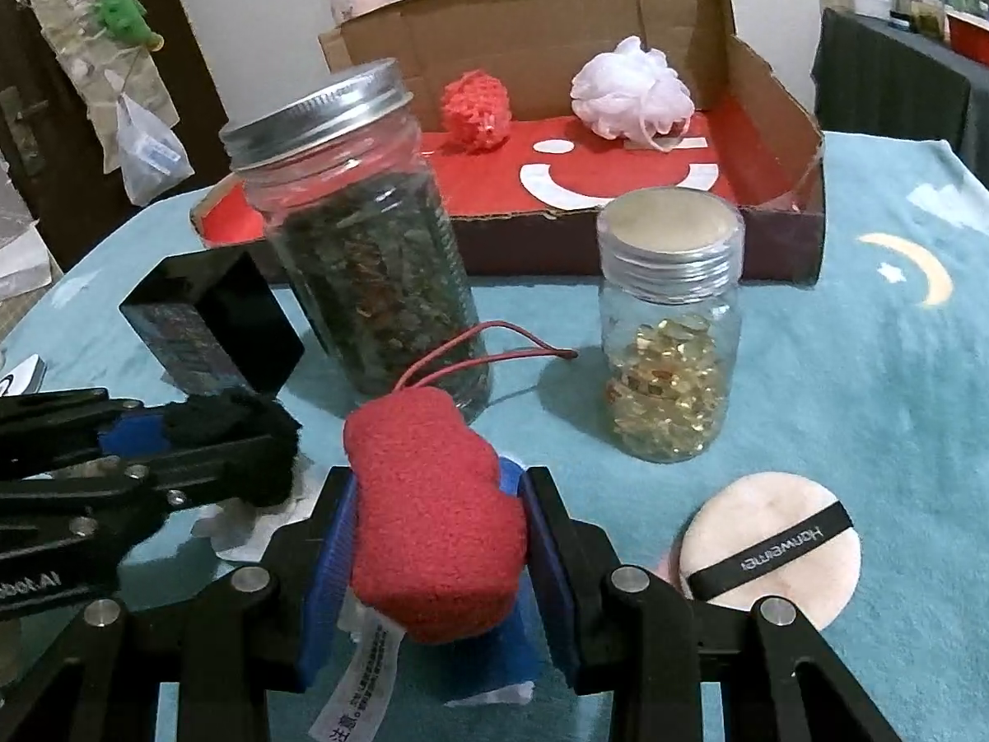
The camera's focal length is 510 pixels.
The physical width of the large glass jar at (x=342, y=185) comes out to 2 inches.
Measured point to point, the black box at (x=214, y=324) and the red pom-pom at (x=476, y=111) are 11 inches apart.
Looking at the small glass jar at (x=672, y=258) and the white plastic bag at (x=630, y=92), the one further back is the white plastic bag.
